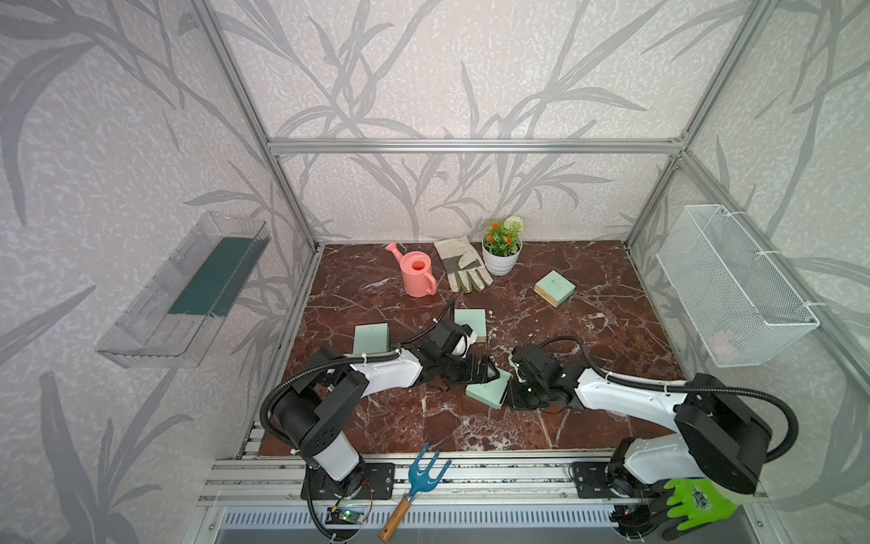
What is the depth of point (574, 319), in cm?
102.9
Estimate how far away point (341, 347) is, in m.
0.96
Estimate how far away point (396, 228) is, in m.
1.22
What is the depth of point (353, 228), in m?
1.22
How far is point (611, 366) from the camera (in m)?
0.93
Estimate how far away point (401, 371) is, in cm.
59.4
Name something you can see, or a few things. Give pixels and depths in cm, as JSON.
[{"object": "potted plant white pot", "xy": [502, 243], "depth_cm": 102.4}, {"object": "grey work gloves", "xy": [466, 273], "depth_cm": 113.0}, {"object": "pink watering can", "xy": [418, 281], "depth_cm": 102.3}]
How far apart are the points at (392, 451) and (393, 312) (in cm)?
39.8
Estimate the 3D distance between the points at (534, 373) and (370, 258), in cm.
73.3
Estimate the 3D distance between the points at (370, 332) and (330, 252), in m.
0.41
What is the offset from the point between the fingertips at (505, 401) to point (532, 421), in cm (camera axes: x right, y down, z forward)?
6.5, 4.2, -1.9
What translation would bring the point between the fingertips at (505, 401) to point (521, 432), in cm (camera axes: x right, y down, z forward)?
3.5, 6.3, -3.5
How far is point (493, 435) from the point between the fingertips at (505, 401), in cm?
8.6
